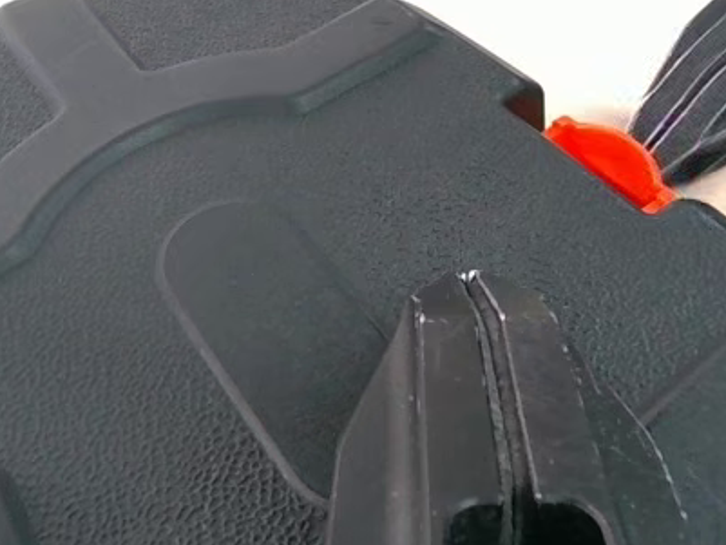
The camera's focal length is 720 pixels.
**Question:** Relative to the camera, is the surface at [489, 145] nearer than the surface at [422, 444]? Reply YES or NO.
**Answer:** NO

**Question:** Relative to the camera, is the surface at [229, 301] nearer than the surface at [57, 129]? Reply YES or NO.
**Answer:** YES

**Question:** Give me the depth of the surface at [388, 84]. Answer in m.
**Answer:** 0.137 m

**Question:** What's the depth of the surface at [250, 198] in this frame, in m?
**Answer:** 0.121 m

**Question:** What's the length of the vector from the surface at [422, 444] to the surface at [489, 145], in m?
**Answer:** 0.076 m

